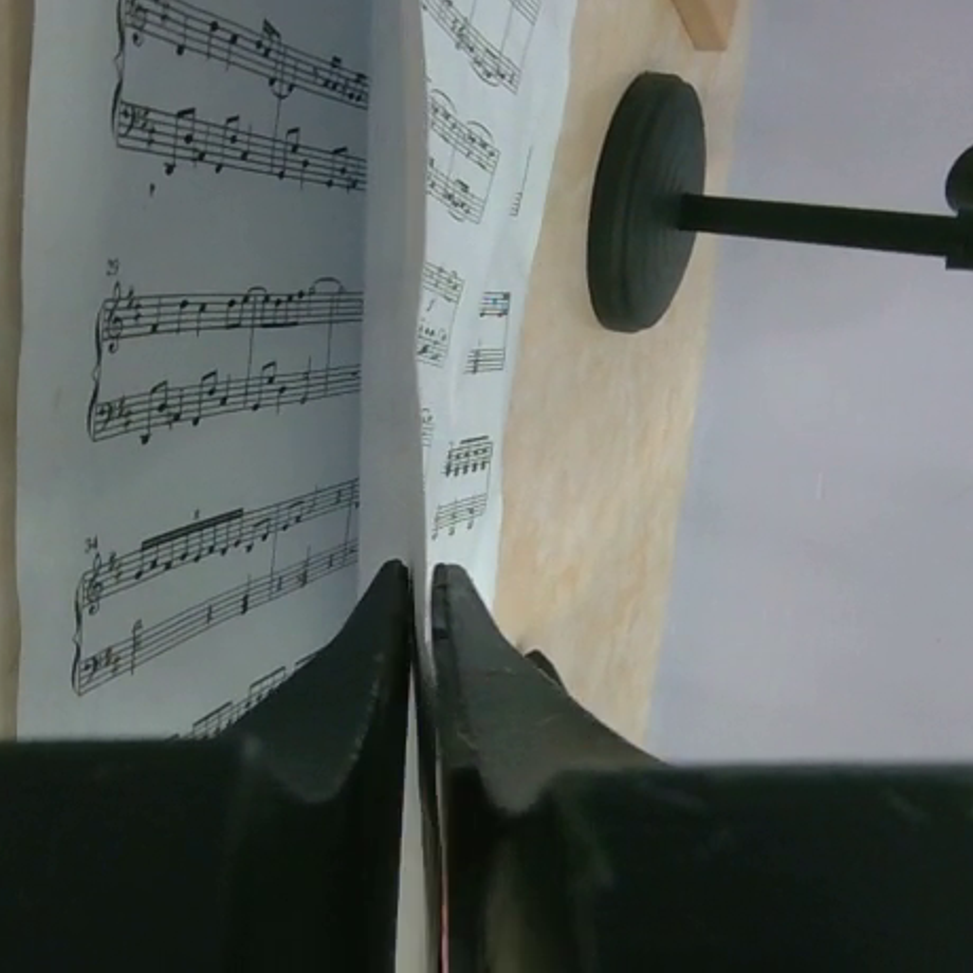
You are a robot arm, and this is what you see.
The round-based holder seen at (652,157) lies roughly 28.5 centimetres from the fingertips.
